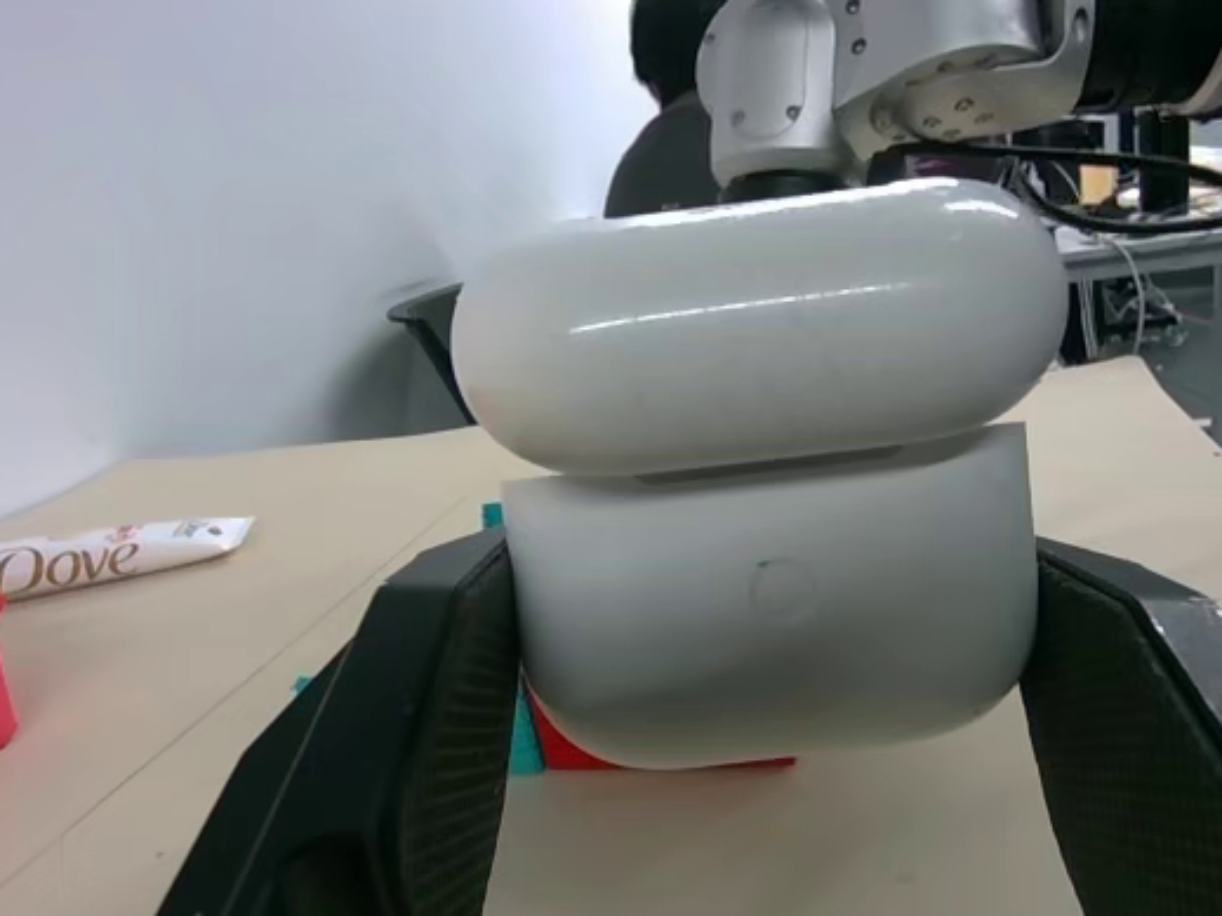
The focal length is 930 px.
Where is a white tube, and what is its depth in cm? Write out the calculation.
Position in the image: (837, 321)
Endpoints: (457, 368), (1065, 294)
Size in pixels = √((1065 − 457)² + (368 − 294)²) = 612 px
True size ≈ 5.4 cm
Depth = focal length × true size ÷ size in pixels = 930 × 5.4 ÷ 612 = 8.2 cm
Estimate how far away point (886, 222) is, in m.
0.079
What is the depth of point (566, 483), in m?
0.088
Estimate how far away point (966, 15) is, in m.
0.259
